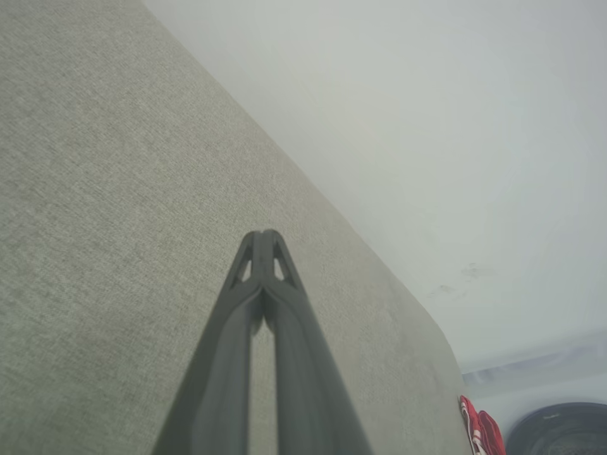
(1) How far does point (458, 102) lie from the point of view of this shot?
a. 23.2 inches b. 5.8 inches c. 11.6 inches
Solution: a.
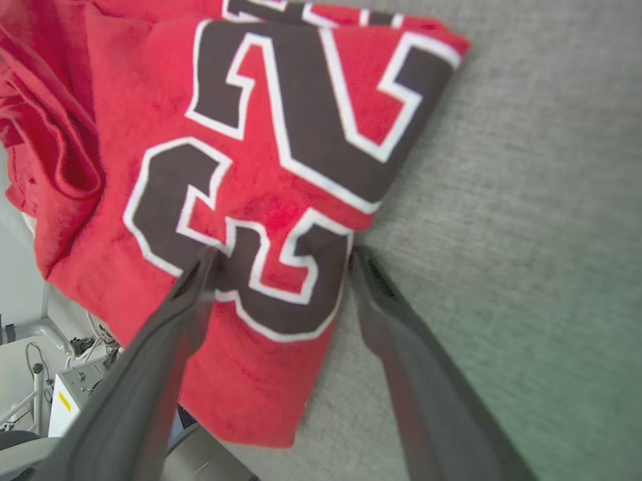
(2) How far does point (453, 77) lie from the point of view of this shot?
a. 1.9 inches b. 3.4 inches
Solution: b.
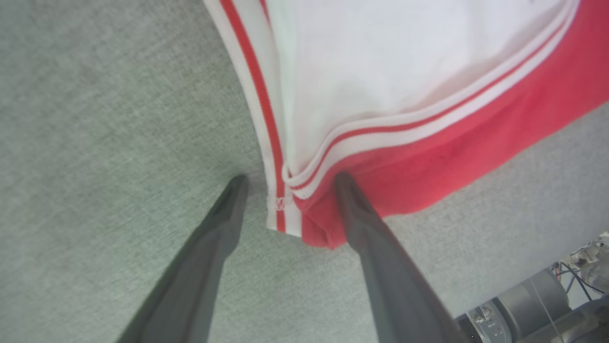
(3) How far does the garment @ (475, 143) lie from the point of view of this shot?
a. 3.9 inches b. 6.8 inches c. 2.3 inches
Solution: a.
